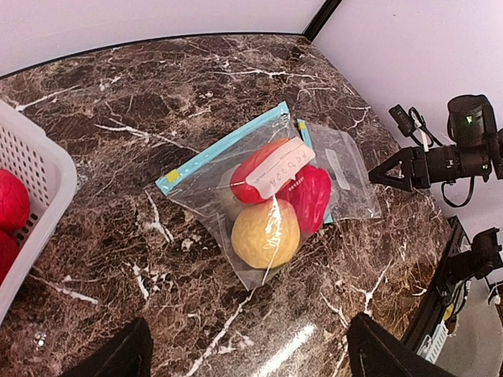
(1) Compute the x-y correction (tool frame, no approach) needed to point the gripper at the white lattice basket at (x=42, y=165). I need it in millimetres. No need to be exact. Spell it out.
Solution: left by one hundred eighty-three millimetres, up by twenty-nine millimetres
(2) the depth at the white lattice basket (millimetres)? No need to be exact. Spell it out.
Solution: one hundred ninety-three millimetres
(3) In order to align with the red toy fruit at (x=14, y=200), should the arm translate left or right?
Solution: left
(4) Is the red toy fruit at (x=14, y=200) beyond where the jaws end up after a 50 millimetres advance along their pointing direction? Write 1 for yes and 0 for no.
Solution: 1
